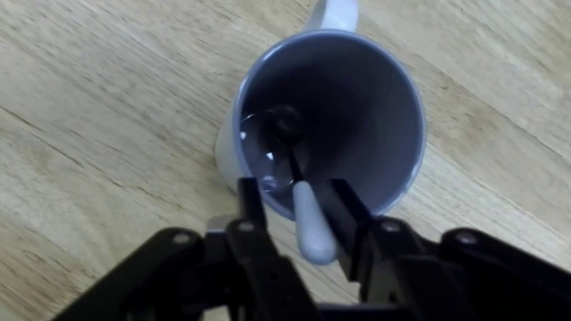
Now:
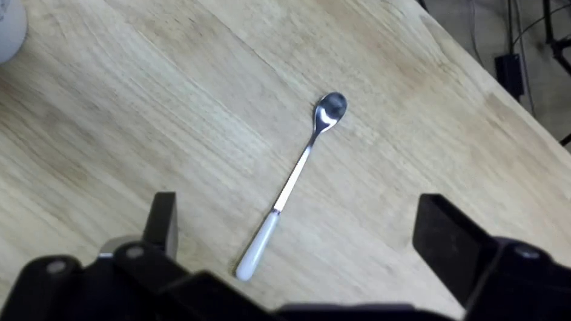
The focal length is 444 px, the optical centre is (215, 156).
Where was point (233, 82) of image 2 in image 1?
[520, 176]
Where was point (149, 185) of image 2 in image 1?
hidden
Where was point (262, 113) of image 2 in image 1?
[555, 205]
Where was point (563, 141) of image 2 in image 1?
out of view
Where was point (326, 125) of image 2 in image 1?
out of view
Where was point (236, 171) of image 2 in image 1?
hidden
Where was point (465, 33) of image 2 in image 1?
out of view
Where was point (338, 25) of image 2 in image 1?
out of view
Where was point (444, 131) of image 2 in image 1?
out of view
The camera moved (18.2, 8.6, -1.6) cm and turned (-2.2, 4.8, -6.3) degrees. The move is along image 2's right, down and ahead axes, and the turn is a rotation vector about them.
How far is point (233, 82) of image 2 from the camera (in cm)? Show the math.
Same point in image 1: (520, 176)
Lens distortion: small
With the camera's turn undone = (520, 176) rotated by (2.2, -4.8, 6.3) degrees = (465, 188)
Parallax in x = 465 - 233 = 232 px
Pixels from centre = 465 - 215 = 250 px
Depth = (focal length × move right - pixels from centre × move ahead) / parallax = (444 × 18.2 - 250 × (-1.6)) / 232 = (8080.8 - (-400)) / 232 = 8480.8 / 232 = 36.6 cm
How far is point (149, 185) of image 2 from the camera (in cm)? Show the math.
Same point in image 1: hidden, so can't triangulate
Estimated depth ≈ 35.2 cm
